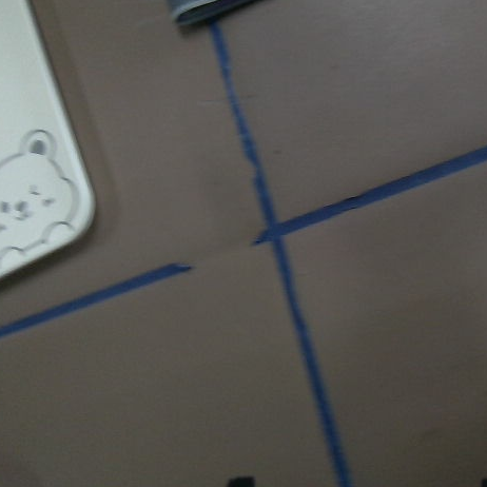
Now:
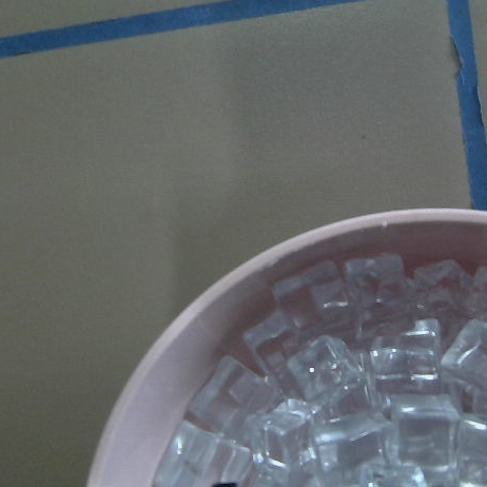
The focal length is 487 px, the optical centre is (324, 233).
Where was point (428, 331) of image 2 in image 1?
out of view
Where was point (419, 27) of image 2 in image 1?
out of view
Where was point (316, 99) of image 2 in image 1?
out of view
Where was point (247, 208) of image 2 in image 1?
out of view
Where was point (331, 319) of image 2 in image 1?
out of view
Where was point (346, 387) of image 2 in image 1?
out of view
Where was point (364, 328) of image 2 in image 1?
out of view
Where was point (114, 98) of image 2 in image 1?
out of view
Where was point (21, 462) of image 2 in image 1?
out of view
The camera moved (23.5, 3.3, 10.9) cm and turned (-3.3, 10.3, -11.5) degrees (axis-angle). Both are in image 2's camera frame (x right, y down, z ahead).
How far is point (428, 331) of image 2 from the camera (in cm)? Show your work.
Match in image 1: out of view, so can't triangulate
Depth ≈ 17.9 cm
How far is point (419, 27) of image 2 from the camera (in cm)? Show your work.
Match in image 1: out of view, so can't triangulate
Depth ≈ 22.9 cm
